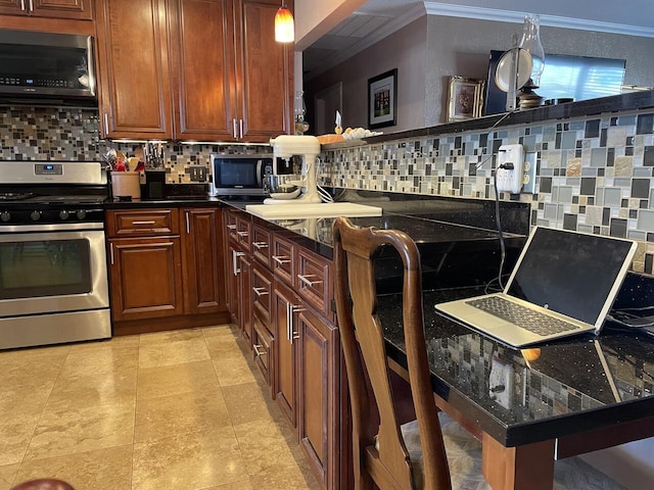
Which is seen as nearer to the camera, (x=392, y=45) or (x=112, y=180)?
(x=112, y=180)

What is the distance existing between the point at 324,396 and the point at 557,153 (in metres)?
0.92

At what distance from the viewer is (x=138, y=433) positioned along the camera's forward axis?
195 cm

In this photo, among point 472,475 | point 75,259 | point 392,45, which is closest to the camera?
point 472,475

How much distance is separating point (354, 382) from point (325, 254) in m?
0.37

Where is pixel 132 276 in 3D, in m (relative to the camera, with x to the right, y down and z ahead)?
(-1.23, 0.20, 3.04)

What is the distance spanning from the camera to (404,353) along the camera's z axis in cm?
86

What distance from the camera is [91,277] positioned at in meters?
2.91

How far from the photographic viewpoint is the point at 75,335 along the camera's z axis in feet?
9.64

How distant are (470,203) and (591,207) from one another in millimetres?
501

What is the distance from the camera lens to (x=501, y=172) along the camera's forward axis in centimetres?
145

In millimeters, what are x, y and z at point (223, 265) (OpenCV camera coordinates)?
(-697, 141, 3232)

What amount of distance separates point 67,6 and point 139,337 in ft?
6.95

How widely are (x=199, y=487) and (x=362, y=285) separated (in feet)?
3.77

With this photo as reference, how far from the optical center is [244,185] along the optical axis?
11.1 ft

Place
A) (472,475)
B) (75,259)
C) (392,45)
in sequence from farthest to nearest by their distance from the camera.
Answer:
1. (392,45)
2. (75,259)
3. (472,475)

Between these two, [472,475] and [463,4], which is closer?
[472,475]

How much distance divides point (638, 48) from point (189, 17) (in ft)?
10.1

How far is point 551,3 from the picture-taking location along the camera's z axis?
348cm

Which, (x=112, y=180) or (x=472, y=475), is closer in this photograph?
(x=472, y=475)

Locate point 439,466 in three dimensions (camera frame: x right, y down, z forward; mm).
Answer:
(173, 339, 736)

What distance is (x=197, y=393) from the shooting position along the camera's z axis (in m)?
2.29

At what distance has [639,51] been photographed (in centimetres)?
331
